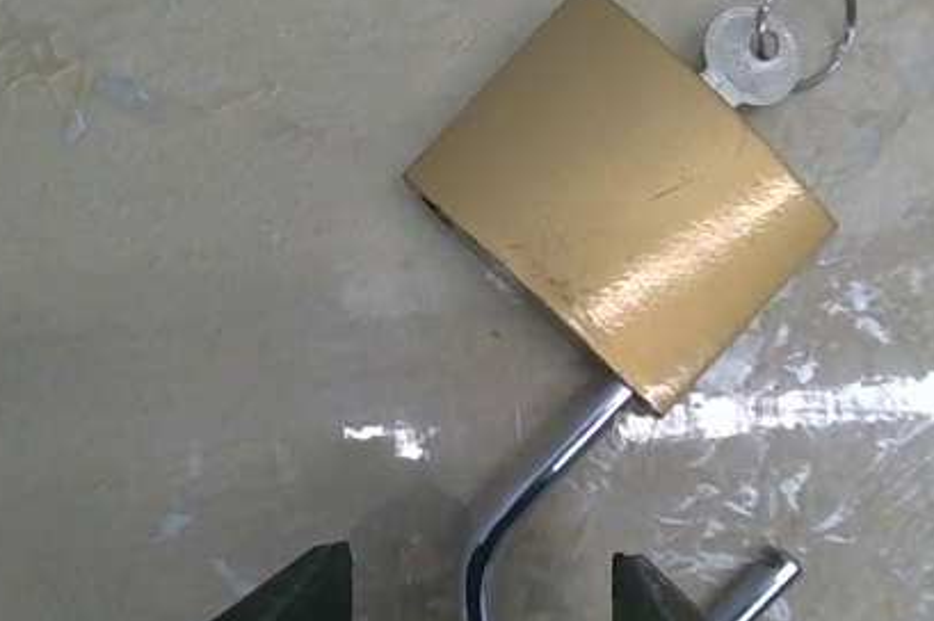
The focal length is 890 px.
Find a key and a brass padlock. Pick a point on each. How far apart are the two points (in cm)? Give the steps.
Key: pixel (745, 78), depth ≈ 17.0 cm
Brass padlock: pixel (608, 181), depth ≈ 16.2 cm
Difference in the image plane ≈ 3.5 cm
Depth difference = 17.0 - 16.2 = 0.8 cm
Distance = √(difference in the image plane² + depth difference²) = √(3.5² + 0.8²) = 3.6 cm
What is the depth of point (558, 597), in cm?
18.0
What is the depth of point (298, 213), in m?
0.17
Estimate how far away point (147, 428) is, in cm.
17.5
